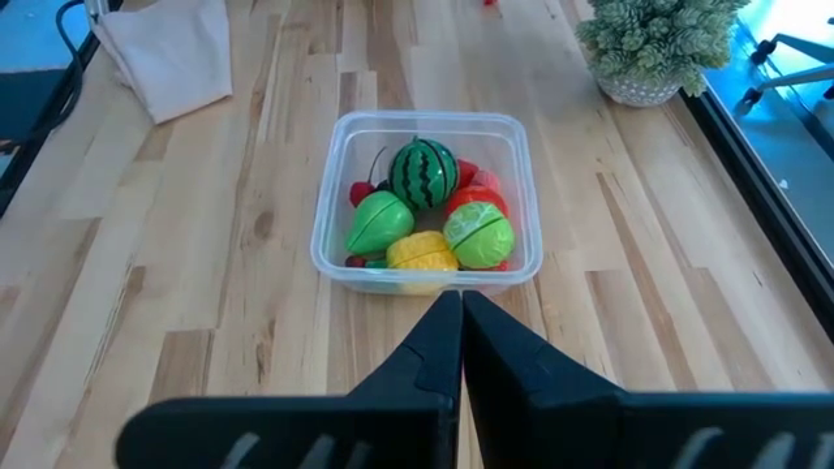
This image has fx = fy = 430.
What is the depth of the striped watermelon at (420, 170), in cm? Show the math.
Actual size ≈ 6.1 cm
Opposite edges: (399, 151), (448, 196)
Size in the image = √((448 − 399)² + (196 − 151)²) = 67 px
Depth = focal length × actual size ÷ size in the image = 430 × 6.1 ÷ 67 = 39.1 cm
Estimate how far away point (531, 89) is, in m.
0.507
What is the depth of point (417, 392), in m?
0.058
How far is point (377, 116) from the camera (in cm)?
38.3
